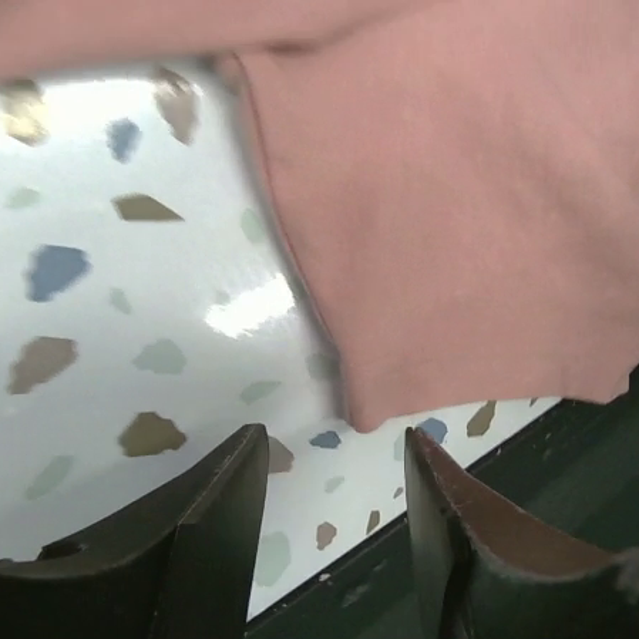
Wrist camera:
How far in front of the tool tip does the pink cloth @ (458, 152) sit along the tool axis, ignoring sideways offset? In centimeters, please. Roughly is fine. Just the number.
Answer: 11
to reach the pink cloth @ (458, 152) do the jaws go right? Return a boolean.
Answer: true
